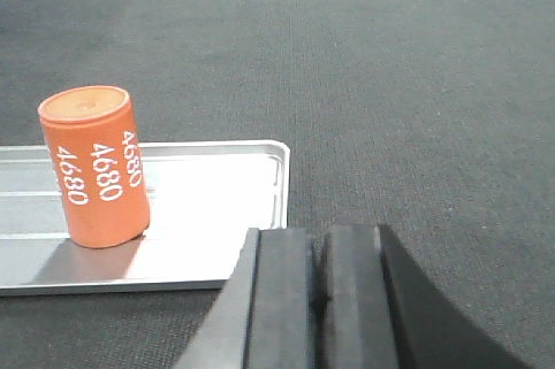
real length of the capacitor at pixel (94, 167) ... 92 mm.
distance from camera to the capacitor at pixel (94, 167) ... 299 mm.
